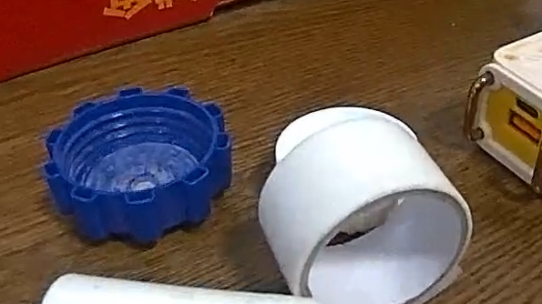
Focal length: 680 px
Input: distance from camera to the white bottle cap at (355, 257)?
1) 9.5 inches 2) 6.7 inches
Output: 2) 6.7 inches
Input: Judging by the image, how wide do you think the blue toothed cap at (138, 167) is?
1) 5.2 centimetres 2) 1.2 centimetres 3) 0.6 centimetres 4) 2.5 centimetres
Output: 1) 5.2 centimetres
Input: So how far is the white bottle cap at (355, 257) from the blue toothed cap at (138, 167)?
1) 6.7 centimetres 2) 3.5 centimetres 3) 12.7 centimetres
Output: 1) 6.7 centimetres
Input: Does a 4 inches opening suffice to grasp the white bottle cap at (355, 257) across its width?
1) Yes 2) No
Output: 1) Yes
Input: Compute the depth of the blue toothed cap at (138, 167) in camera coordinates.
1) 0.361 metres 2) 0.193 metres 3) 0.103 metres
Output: 2) 0.193 metres
